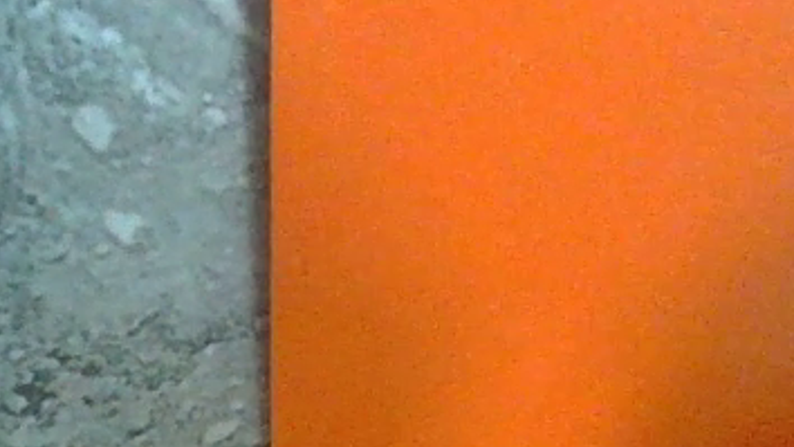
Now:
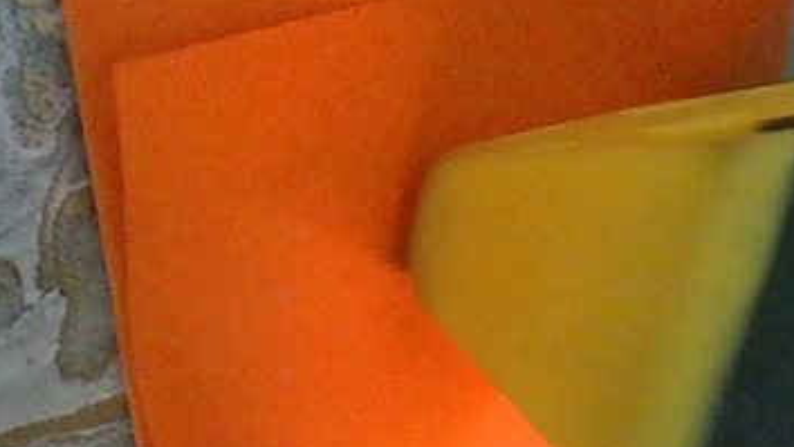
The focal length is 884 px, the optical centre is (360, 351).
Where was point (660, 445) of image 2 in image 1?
out of view
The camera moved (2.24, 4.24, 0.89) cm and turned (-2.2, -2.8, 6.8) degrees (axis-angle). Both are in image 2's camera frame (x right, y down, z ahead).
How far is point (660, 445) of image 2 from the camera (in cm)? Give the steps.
In image 1: out of view, so can't triangulate
Estimated depth: about 7.2 cm
